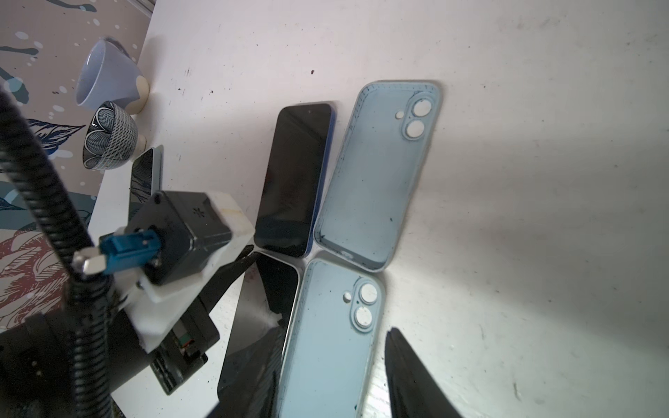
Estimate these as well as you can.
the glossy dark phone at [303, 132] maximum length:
0.149 m
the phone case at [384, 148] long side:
0.156 m
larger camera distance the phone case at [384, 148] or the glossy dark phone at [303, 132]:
the glossy dark phone
